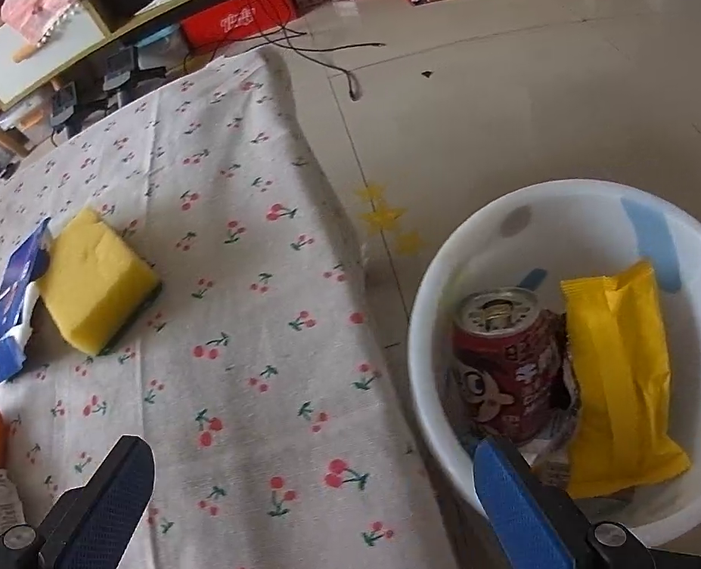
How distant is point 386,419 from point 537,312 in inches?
3.79

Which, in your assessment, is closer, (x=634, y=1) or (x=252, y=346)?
(x=252, y=346)

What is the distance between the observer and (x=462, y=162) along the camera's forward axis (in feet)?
2.198

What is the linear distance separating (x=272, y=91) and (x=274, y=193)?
11.9cm

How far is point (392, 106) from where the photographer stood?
2.533ft

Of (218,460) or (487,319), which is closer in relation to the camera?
(218,460)

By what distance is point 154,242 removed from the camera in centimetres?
26.9

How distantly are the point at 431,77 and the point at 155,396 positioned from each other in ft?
2.528

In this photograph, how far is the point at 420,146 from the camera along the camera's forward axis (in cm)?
70.4

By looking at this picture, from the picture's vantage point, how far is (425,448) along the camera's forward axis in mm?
197

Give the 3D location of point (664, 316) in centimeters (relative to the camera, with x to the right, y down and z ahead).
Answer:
(20.2, 1.6, 25.0)

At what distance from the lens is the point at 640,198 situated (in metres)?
0.216

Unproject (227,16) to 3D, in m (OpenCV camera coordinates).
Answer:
(-0.294, -0.682, 1.005)

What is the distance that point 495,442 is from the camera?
10.4 centimetres

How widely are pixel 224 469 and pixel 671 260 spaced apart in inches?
10.34

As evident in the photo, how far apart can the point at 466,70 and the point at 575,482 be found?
76.1 cm

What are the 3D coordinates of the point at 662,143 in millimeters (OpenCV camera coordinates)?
(508, -234, 608)

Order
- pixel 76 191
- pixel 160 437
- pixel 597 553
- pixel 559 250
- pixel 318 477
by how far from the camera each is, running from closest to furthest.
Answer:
pixel 597 553 → pixel 318 477 → pixel 160 437 → pixel 559 250 → pixel 76 191

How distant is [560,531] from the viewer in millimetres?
71

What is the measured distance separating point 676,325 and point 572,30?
847 mm

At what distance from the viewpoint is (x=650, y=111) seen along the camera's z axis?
2.124 ft

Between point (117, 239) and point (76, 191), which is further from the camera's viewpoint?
point (76, 191)

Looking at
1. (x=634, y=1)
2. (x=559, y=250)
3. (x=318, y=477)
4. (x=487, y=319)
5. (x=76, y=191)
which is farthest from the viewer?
(x=634, y=1)
